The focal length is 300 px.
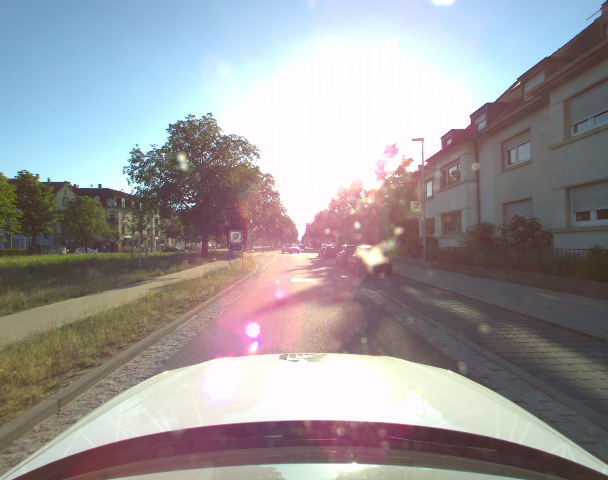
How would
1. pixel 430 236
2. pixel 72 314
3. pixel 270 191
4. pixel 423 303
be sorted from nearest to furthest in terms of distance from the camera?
pixel 72 314
pixel 423 303
pixel 430 236
pixel 270 191

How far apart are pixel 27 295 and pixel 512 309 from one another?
1190cm

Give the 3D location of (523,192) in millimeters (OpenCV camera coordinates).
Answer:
(9762, -2109, 13422)

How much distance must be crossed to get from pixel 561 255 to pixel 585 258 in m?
3.08

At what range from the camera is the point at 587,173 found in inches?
382

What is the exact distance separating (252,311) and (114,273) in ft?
31.6

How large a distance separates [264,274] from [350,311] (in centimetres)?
922

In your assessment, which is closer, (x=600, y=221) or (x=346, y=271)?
(x=600, y=221)

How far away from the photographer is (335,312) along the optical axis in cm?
691

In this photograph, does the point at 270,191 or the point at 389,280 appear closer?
the point at 389,280

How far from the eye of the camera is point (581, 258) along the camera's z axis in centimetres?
765

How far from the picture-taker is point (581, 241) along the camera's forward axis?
9.97 metres

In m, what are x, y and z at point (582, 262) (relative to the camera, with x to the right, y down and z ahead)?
(7.03, 0.57, 7.64)

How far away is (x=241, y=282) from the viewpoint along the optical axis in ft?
38.1

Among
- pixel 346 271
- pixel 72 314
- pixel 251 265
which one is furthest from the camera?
pixel 251 265

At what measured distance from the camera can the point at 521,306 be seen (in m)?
6.66

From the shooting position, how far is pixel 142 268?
1481 centimetres

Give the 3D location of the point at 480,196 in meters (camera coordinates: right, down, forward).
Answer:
(9.70, -2.36, 16.53)

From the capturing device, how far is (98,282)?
10165 millimetres

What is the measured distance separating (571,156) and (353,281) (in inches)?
343

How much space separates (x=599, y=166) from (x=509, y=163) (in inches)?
217

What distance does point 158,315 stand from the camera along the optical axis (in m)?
6.24

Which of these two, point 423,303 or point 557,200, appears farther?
point 557,200
